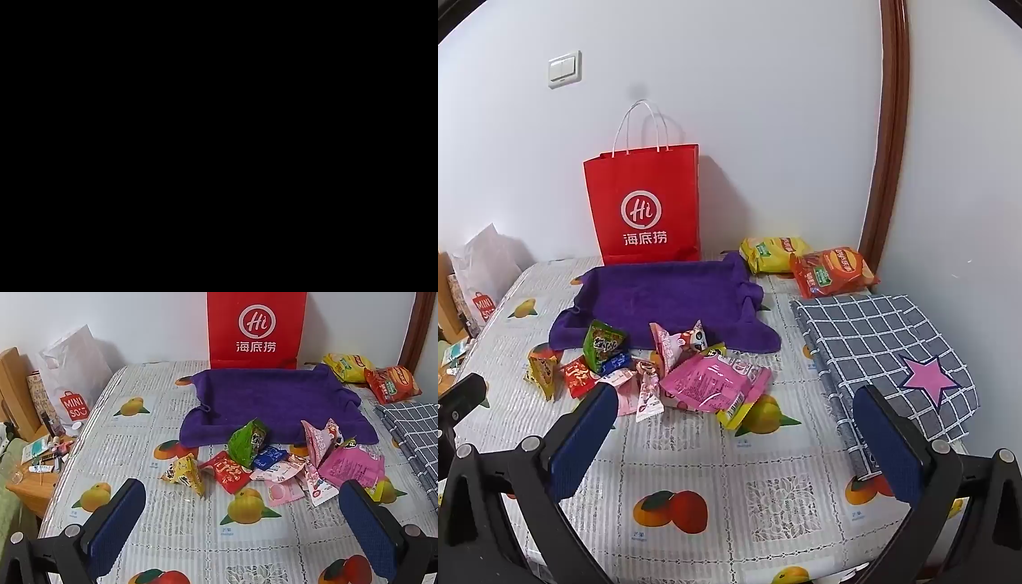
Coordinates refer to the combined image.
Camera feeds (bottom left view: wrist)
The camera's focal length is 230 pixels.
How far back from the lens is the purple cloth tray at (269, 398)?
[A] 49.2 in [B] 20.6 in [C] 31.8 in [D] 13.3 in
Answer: B
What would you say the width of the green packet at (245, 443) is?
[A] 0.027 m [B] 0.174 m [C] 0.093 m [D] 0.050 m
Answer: D
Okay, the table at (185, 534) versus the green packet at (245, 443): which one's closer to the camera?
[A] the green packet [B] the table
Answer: B
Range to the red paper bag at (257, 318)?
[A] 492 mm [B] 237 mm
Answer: A
